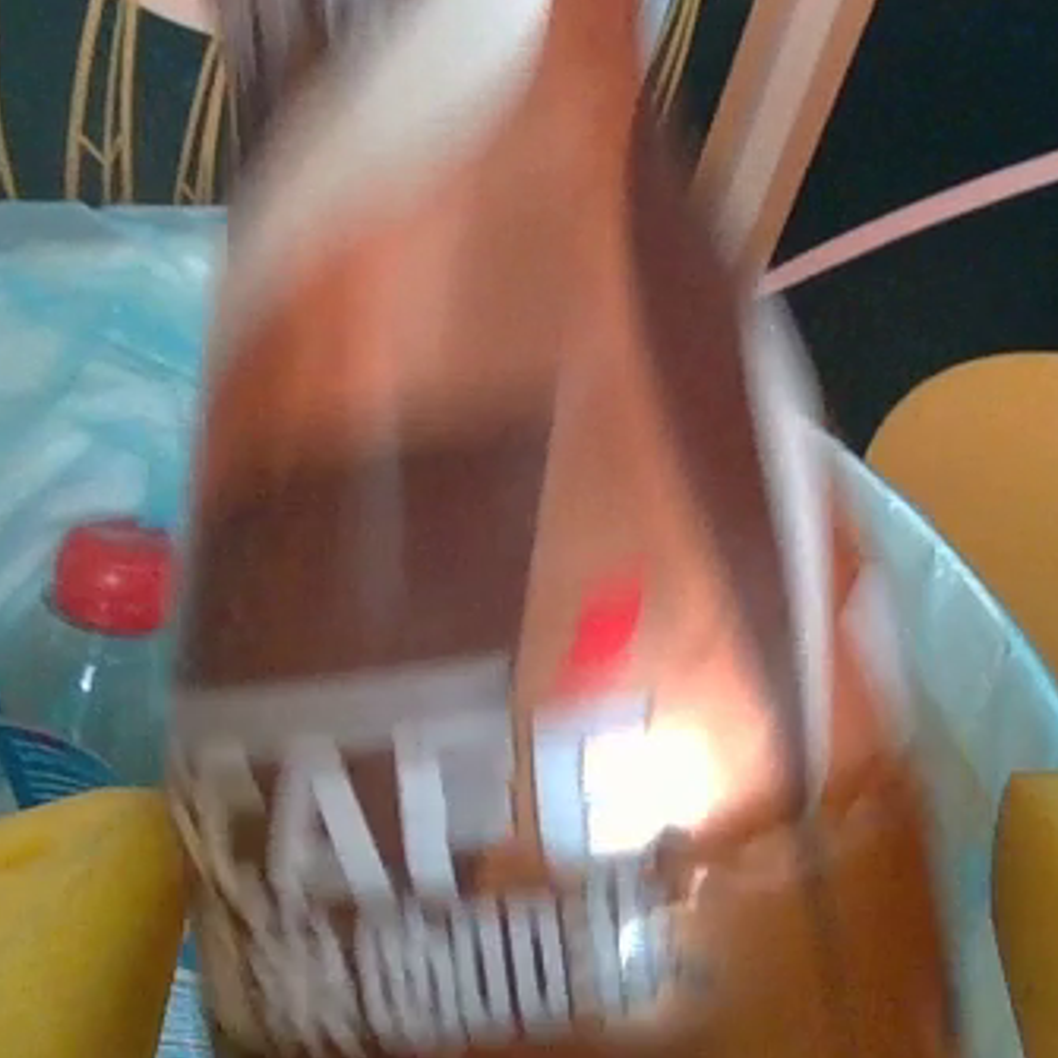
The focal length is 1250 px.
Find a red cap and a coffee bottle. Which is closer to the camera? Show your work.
Red cap: pixel (108, 582), depth: about 28.5 cm
Coffee bottle: pixel (551, 803), depth: about 7.5 cm
Depths: 7.5 < 28.5
Closer: coffee bottle
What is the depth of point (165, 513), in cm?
29.5
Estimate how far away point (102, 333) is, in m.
0.254
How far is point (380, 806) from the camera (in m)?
0.075
